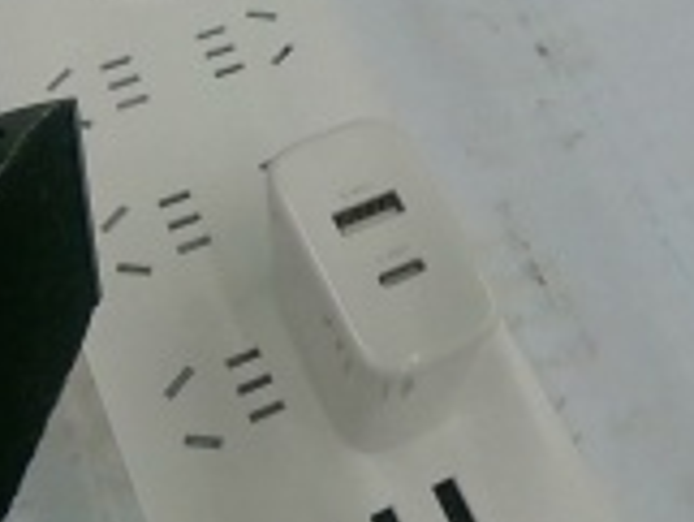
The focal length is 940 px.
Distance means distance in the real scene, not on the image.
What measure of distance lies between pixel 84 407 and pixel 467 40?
151 millimetres

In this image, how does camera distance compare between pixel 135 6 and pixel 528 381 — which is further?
pixel 135 6

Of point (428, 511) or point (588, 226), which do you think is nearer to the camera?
point (428, 511)

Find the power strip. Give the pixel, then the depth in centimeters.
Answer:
(183, 101), 22.6 centimeters

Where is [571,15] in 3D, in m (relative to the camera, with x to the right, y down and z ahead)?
(0.069, -0.076, 0.285)

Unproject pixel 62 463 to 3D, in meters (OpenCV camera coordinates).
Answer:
(-0.065, 0.046, 0.215)

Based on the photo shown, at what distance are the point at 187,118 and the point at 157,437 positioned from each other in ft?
0.254

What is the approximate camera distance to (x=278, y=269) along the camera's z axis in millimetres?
195

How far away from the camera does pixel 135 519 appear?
211 millimetres

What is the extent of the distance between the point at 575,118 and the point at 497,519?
0.127 meters

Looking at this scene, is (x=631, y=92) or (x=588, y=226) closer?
(x=588, y=226)

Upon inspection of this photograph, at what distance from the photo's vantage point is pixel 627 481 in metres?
0.223

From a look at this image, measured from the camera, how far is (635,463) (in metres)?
0.224

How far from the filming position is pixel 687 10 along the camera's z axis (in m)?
0.289

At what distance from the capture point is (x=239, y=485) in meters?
0.187

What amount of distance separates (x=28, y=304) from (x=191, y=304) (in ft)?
0.352

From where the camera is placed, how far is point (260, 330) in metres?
0.201

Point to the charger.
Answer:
(381, 286)

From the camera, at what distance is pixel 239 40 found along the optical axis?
0.235 meters
